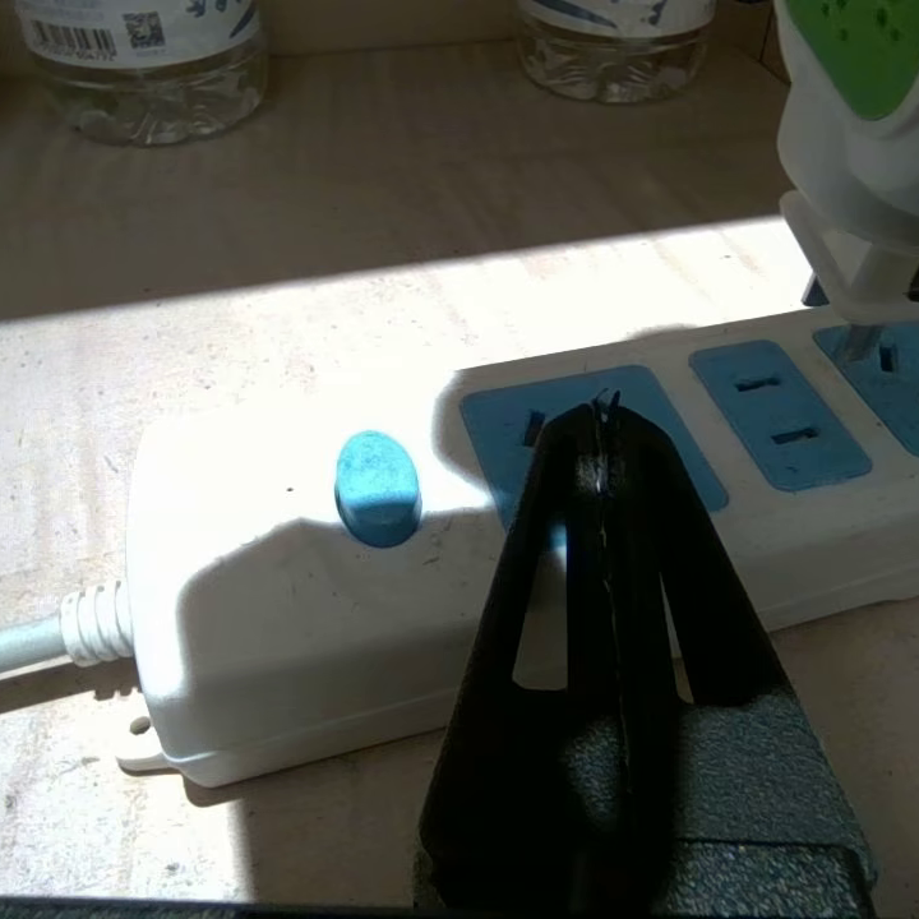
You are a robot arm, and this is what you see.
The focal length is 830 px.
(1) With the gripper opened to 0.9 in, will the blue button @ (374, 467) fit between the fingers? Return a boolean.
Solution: true
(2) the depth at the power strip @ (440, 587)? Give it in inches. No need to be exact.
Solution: about 4 in
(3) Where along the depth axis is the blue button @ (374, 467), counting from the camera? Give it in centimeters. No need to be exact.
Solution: about 11 cm
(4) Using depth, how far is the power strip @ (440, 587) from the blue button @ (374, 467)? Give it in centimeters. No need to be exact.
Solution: about 2 cm
